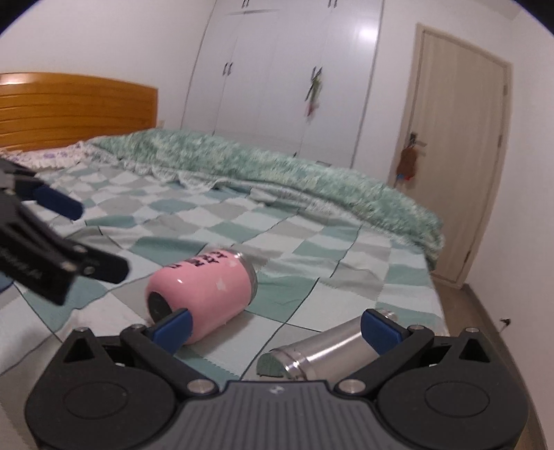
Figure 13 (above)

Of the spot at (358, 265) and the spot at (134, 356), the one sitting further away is the spot at (358, 265).
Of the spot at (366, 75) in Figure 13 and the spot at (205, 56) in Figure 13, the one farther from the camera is the spot at (205, 56) in Figure 13.
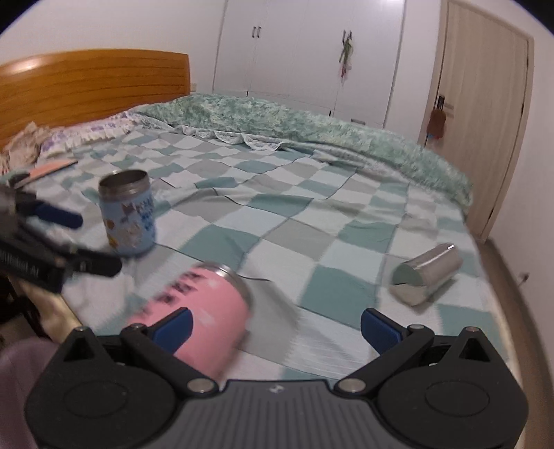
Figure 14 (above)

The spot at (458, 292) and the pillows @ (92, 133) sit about 4.8 feet from each other.
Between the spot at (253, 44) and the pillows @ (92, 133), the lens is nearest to the pillows @ (92, 133).
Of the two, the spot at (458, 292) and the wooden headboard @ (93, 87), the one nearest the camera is the spot at (458, 292).
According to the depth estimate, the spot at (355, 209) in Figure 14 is 1.9 feet from the camera.
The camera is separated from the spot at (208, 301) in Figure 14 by 0.7 feet.
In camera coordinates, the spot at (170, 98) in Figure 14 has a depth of 5.7 feet.
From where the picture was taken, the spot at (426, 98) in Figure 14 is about 5.0 feet away.
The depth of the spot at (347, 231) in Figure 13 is 2.4 feet.
